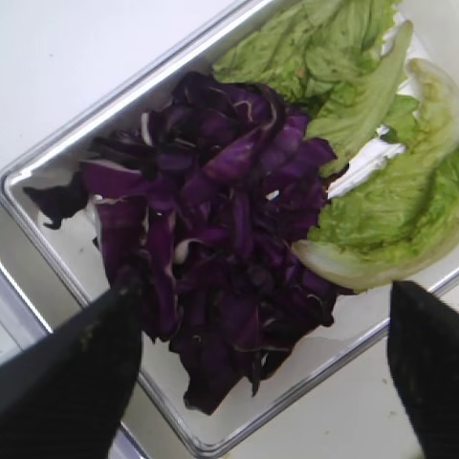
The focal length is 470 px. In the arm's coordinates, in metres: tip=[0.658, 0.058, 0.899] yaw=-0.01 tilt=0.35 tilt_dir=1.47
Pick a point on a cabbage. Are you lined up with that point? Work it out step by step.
Cabbage: pixel (212, 229)
Where the gripper would land: (256, 268)
Offset right in the picture ≈ -0.019 m
Offset up in the picture ≈ 0.016 m
Picture right, in the arm's axes = (cos(yaw), sin(yaw)) = (cos(-0.01), sin(-0.01)) = (1.000, -0.010)
Picture up, in the arm's axes = (-sin(yaw), cos(yaw)) = (0.010, 1.000)
Move = offset right × picture right + offset up × picture up = -0.019 × (1.000, -0.010) + 0.016 × (0.010, 1.000) = (-0.019, 0.016) m
Target = tip + move = (0.658, 0.058) + (-0.019, 0.016) = (0.639, 0.074) m
Distance to move = √((-0.019)² + 0.016²) = 0.025 m
Lined up (within 0.02 m)? 0.025 ≥ 0.02, so no
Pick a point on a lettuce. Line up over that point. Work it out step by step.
Lettuce: pixel (385, 191)
Where the gripper would land: (256, 268)
Offset right in the picture ≈ 0.059 m
Offset up in the picture ≈ 0.033 m
Picture right, in the arm's axes = (cos(yaw), sin(yaw)) = (cos(-0.01), sin(-0.01)) = (1.000, -0.010)
Picture up, in the arm's axes = (-sin(yaw), cos(yaw)) = (0.010, 1.000)
Move = offset right × picture right + offset up × picture up = 0.059 × (1.000, -0.010) + 0.033 × (0.010, 1.000) = (0.059, 0.032) m
Target = tip + move = (0.658, 0.058) + (0.059, 0.032) = (0.717, 0.090) m
Distance to move = √(0.059² + 0.032²) = 0.067 m
Lined up already (within 0.02 m)? 0.067 ≥ 0.02, so no
